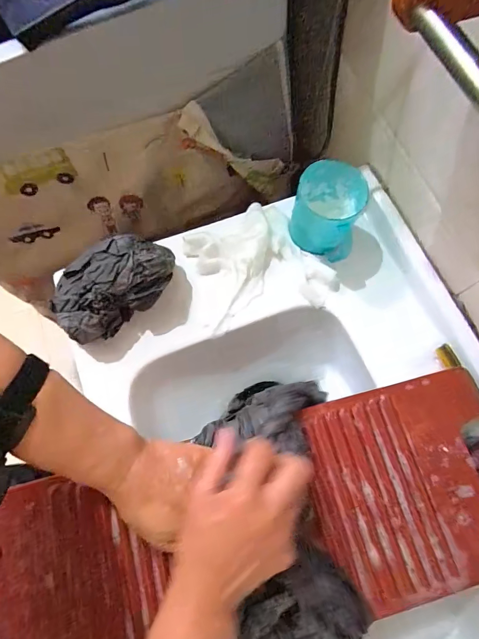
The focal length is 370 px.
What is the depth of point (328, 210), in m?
0.432
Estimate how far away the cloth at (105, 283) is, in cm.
44.0
